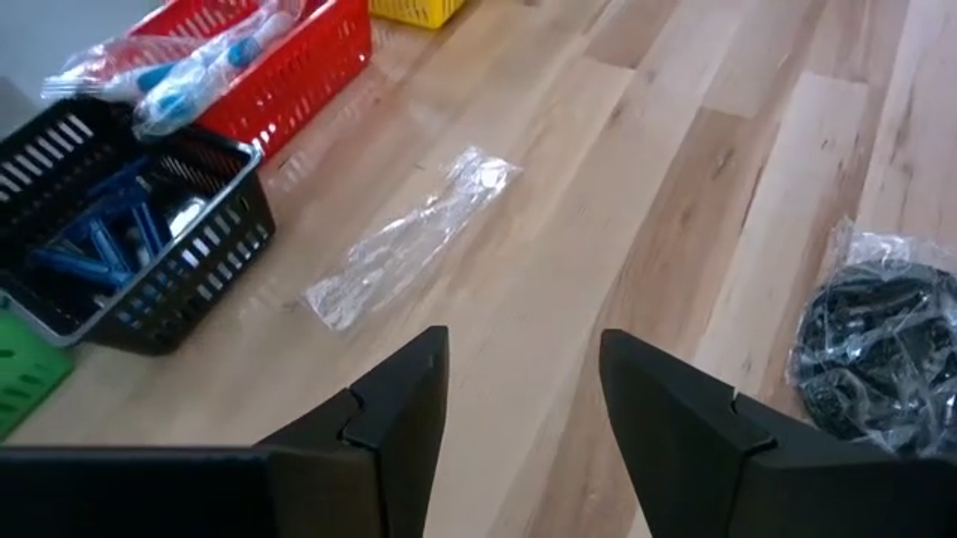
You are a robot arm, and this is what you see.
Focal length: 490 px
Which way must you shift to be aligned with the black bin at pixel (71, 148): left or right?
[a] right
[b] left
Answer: b
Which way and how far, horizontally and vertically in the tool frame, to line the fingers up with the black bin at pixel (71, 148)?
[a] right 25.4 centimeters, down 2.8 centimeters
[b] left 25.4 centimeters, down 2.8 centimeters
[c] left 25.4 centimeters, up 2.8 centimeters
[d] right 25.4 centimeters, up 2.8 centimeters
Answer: c
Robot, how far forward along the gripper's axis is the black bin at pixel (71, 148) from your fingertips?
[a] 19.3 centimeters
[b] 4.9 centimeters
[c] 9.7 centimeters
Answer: a
